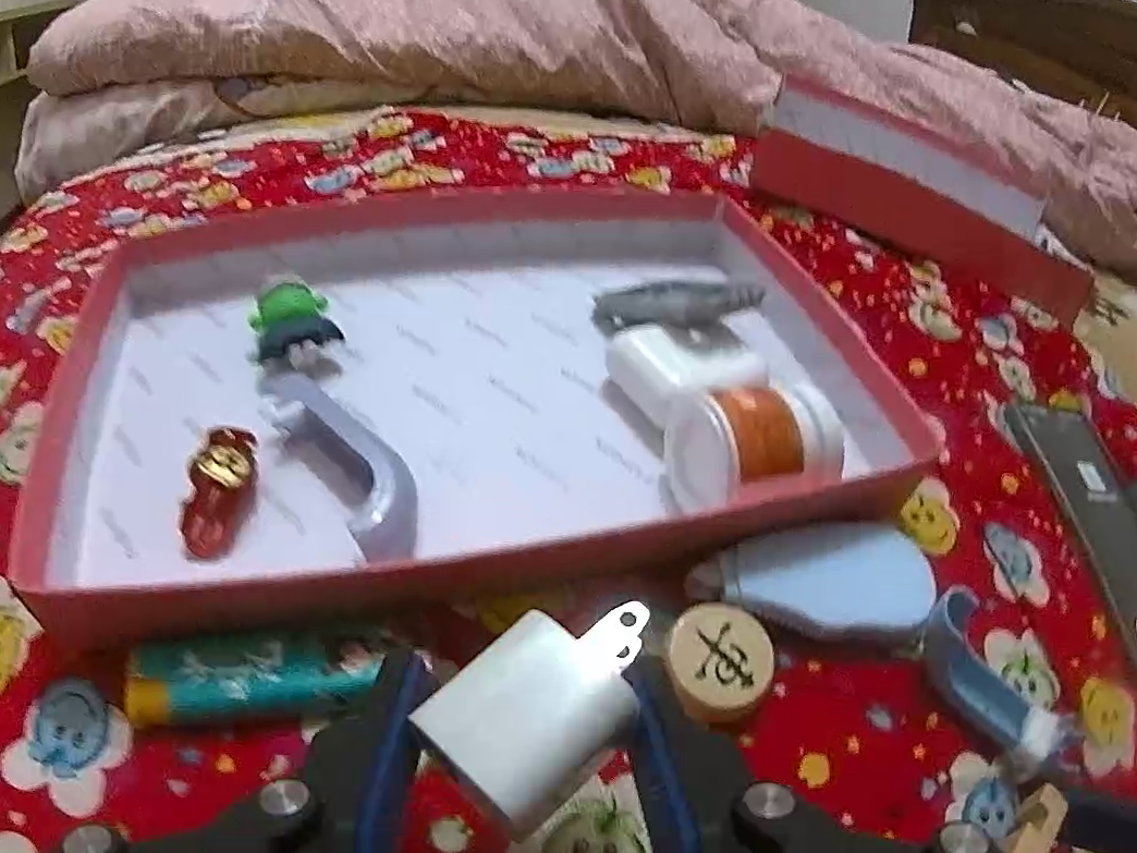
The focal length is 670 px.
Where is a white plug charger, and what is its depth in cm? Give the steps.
Location: (536, 721)
Endpoints: (499, 638), (605, 752)
Apparent size = sqrt((605 - 499)^2 + (752 - 638)^2) = 156 px
Actual size ≈ 2.5 cm
Distance = focal length * actual size / apparent size = 670 * 2.5 / 156 = 10.7 cm
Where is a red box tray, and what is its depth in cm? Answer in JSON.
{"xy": [350, 595], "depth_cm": 14.9}
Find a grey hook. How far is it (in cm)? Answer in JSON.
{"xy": [361, 464], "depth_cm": 18.5}
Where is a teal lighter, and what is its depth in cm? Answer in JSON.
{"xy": [253, 677], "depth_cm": 14.5}
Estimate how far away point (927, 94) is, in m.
0.592
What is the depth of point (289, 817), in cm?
7.3
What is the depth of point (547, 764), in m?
0.097
